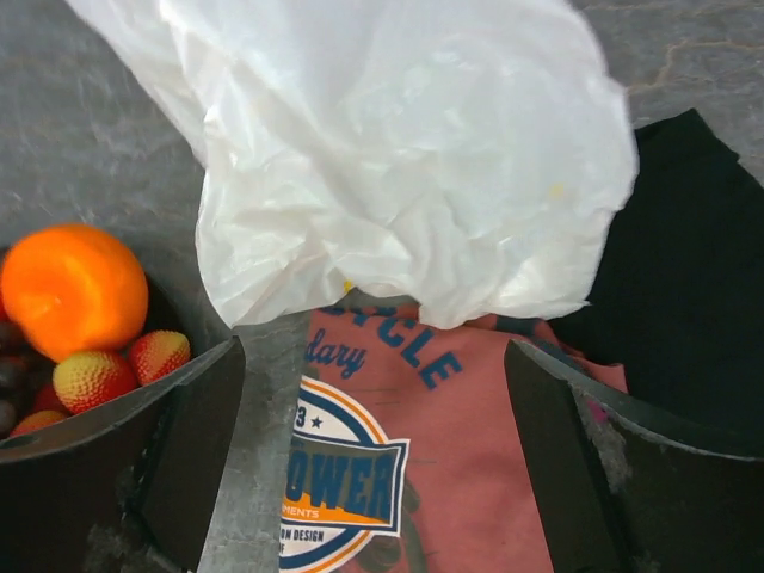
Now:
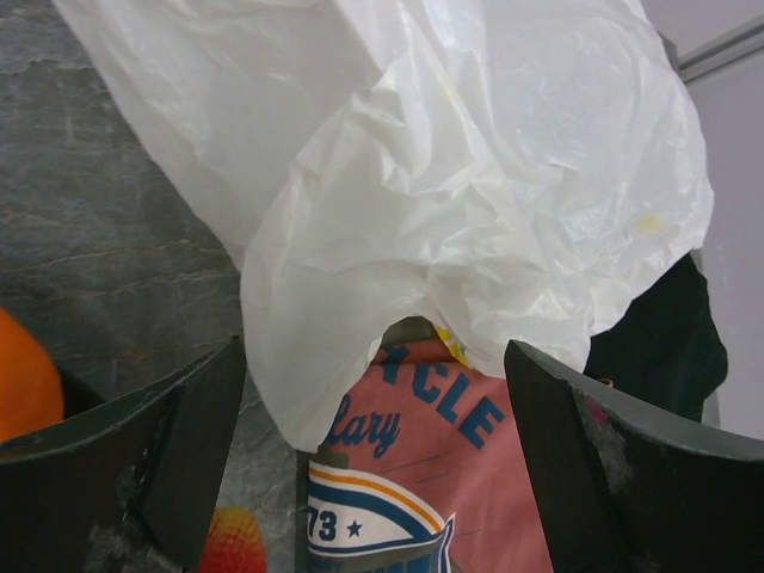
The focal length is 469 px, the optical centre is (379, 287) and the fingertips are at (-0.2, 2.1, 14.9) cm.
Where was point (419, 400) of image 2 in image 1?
[383, 343]
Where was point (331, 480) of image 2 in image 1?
[305, 385]
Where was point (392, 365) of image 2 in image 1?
[364, 314]
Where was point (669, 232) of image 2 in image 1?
[573, 198]
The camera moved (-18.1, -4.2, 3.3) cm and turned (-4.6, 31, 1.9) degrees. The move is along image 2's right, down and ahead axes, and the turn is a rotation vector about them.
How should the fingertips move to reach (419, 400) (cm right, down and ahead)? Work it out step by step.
Match in image 1: (383, 343)
Lens distortion: small
Corrected for the turn = (383, 343) rotated by (4.6, -31, -1.9) degrees = (105, 315)
Parallax in x = 105 - 419 = -314 px
Pixels from centre = 105 - 379 = -274 px
Depth = (focal length * move right - pixels from centre * move ahead) / parallax = (469 * (-18.1) - (-274) * 3.3) / (-314) = (-8488.9 - (-904.2)) / (-314) = -7584.7 / (-314) = 24.2 cm
Right of the camera = (x - centre x) * depth / focal length = (419 - 379) * 24.2 / 469 = 2.1 cm
Down from the camera = (y - centre y) * depth / focal length = (400 - 287) * 24.2 / 469 = 5.8 cm
Offset = (right, down, depth) - fingertips = (2.1, 5.8, 24.2) - (-0.2, 2.1, 14.9) = (2.3, 3.7, 9.3) cm
If I closed now, would that point be between the fingertips? no
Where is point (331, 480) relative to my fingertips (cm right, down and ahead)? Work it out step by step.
Match in image 1: (305, 385)
Lens distortion: small
Corrected for the turn = (305, 385) rotated by (4.6, -31, -1.9) degrees = (-6, 375)
Parallax in x = -6 - 331 = -337 px
Pixels from centre = -6 - 379 = -385 px
Depth = (focal length * move right - pixels from centre * move ahead) / parallax = (469 * (-18.1) - (-385) * 3.3) / (-337) = (-8488.9 - (-1270.5)) / (-337) = -7218.4 / (-337) = 21.4 cm
Right of the camera = (x - centre x) * depth / focal length = (331 - 379) * 21.4 / 469 = -2.2 cm
Down from the camera = (y - centre y) * depth / focal length = (480 - 287) * 21.4 / 469 = 8.8 cm
Offset = (right, down, depth) - fingertips = (-2.2, 8.8, 21.4) - (-0.2, 2.1, 14.9) = (-2.0, 6.7, 6.5) cm
If I closed now, would that point be between the fingertips? no
